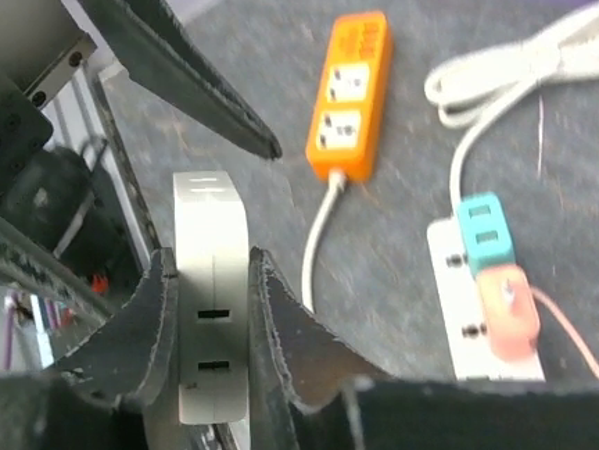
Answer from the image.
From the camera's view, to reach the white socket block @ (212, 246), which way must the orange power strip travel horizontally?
left
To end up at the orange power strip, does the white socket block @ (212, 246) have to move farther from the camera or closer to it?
farther
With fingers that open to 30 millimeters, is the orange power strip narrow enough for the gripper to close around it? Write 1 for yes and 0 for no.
0
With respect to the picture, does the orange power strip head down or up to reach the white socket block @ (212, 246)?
down
